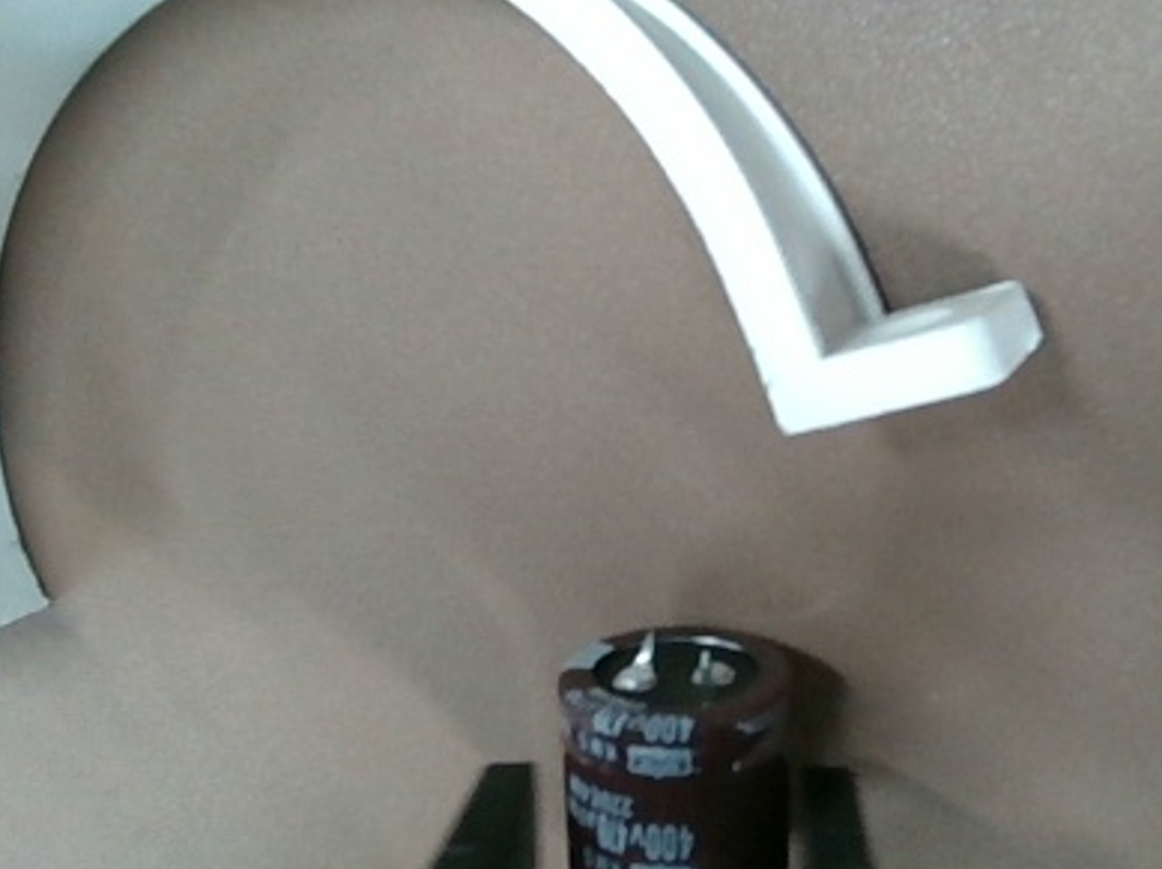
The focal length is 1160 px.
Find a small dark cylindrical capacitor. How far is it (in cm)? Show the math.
Position in the image: (670, 712)
Edge pixels: (569, 833), (787, 833)
Size in pixels = 787 - 569 = 218 px
Actual size: about 2.7 cm
Depth = focal length * actual size / size in pixels = 1160 * 2.7 / 218 = 14.4 cm
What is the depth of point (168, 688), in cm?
19.8
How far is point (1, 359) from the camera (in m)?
0.193
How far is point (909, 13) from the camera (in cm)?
13.7
